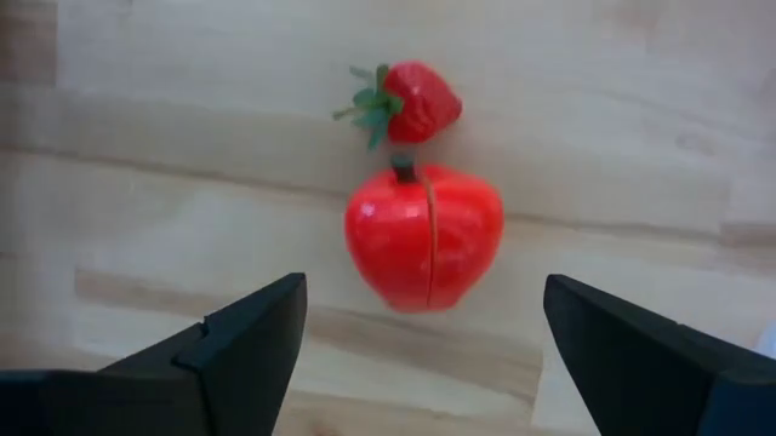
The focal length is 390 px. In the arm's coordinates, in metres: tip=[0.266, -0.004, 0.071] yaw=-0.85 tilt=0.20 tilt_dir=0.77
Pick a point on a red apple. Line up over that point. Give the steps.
Red apple: pixel (424, 236)
Going straight down, the gripper lands at: (422, 268)
Error right in the picture ≈ 0.001 m
Error up in the picture ≈ 0.011 m
Picture right, in the arm's axes = (cos(yaw), sin(yaw)) = (cos(-0.85), sin(-0.85)) = (0.660, -0.751)
Picture up, in the arm's axes = (-sin(yaw), cos(yaw)) = (0.751, 0.660)
Move = error right * picture right + error up * picture up = 0.001 * (0.660, -0.751) + 0.011 * (0.751, 0.660) = (0.009, 0.007) m
New position = tip + move = (0.266, -0.004) + (0.009, 0.007) = (0.275, 0.003) m
Distance to move = sqrt(0.009^2 + 0.007^2) = 0.011 m
Lined up before the move (within 0.02 m)? 0.011 < 0.02, so yes
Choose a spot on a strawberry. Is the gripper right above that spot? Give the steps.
Strawberry: pixel (412, 103)
Going straight down, the gripper lands at: (422, 268)
Error right in the picture ≈ -0.002 m
Error up in the picture ≈ 0.058 m
Picture right, in the arm's axes = (cos(yaw), sin(yaw)) = (cos(-0.85), sin(-0.85)) = (0.660, -0.751)
Picture up, in the arm's axes = (-sin(yaw), cos(yaw)) = (0.751, 0.660)
Move = error right * picture right + error up * picture up = -0.002 * (0.660, -0.751) + 0.058 * (0.751, 0.660) = (0.042, 0.040) m
New position = tip + move = (0.266, -0.004) + (0.042, 0.040) = (0.308, 0.036) m
Distance to move = sqrt(0.042^2 + 0.040^2) = 0.058 m
Lined up (within 0.02 m)? 0.058 >= 0.02, so no
